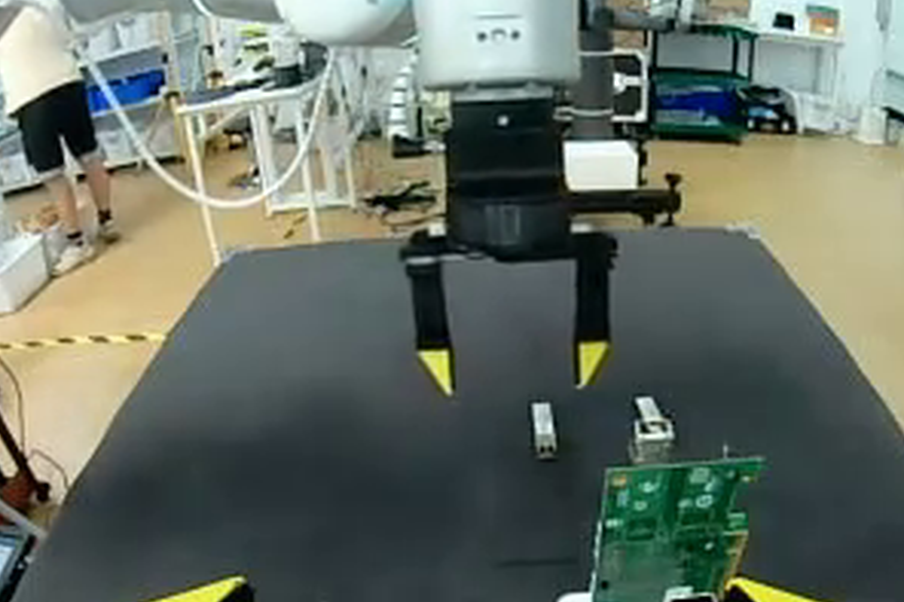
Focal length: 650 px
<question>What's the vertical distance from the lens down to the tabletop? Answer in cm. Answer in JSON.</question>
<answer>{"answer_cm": 31.7}</answer>
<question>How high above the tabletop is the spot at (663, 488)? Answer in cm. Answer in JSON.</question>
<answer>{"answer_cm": 13.5}</answer>
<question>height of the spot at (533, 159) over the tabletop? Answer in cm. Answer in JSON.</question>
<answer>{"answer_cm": 21.2}</answer>
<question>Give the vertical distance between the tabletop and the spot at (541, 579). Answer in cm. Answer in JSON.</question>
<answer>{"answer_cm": 0.0}</answer>
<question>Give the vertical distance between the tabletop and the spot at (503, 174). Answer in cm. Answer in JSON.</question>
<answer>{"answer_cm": 20.5}</answer>
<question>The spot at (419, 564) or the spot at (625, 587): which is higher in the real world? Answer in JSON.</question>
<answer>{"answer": "spot at (625, 587)"}</answer>
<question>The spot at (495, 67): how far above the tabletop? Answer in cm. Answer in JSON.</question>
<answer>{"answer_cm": 26.5}</answer>
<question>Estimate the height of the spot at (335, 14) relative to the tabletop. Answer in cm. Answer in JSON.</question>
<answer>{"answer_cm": 30.0}</answer>
